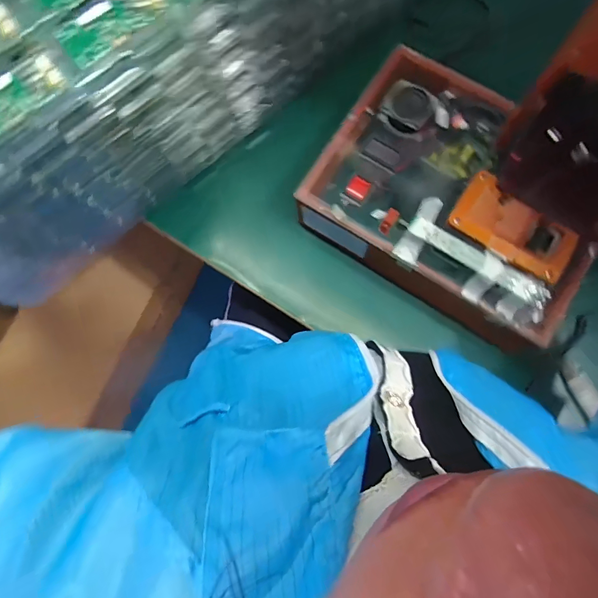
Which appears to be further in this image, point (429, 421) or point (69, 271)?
point (69, 271)

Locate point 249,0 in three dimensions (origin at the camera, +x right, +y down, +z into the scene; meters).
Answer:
(-0.047, -0.283, 0.355)

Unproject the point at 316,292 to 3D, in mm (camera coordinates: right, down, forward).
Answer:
(28, -11, 596)

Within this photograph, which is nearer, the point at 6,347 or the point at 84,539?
the point at 84,539

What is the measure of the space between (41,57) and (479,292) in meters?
0.461

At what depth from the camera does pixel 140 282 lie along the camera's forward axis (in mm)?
1046

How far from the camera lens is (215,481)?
0.210m

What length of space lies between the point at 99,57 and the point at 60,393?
0.880m

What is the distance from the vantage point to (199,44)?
355 millimetres

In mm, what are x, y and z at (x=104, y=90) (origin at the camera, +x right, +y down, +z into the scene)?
(-173, -187, 345)

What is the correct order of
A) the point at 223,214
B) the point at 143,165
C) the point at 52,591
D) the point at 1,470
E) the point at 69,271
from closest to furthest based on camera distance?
the point at 52,591, the point at 1,470, the point at 143,165, the point at 69,271, the point at 223,214

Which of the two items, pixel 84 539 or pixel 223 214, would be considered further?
pixel 223 214

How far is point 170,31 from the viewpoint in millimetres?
344

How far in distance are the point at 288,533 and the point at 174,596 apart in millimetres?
51

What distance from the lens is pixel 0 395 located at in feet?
2.981

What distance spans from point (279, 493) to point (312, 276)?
416mm

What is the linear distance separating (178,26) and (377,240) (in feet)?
0.907

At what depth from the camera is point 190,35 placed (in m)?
0.346

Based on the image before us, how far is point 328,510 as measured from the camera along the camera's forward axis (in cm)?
19.6

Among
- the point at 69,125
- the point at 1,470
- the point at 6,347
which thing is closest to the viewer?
the point at 1,470

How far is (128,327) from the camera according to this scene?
1.080 meters

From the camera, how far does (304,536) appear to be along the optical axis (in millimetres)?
186

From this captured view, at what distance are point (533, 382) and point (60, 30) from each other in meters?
0.620
